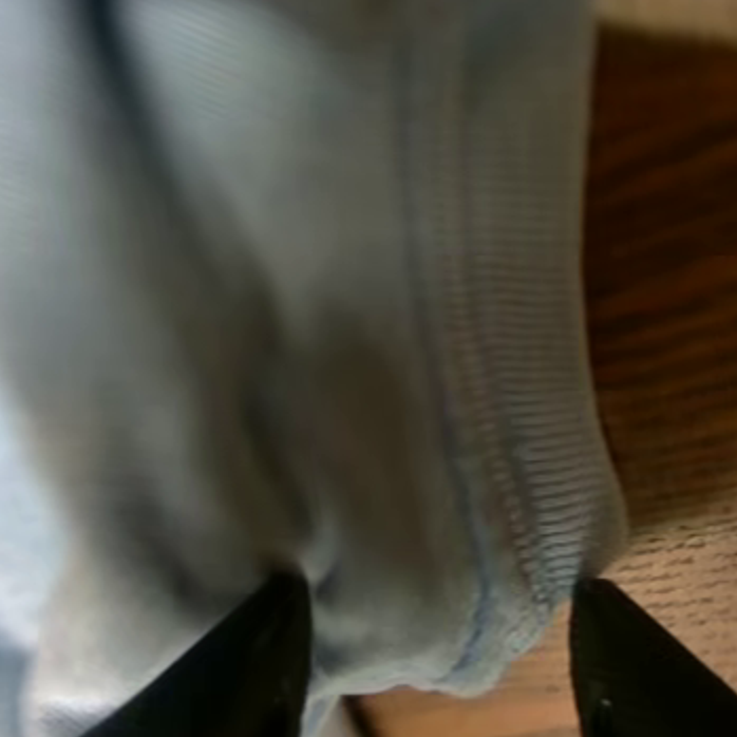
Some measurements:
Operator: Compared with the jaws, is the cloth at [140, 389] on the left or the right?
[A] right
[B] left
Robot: [B] left
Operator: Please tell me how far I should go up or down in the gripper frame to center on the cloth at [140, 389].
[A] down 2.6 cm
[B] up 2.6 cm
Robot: [B] up 2.6 cm
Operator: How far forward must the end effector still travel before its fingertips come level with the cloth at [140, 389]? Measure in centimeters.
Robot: 1.7 cm
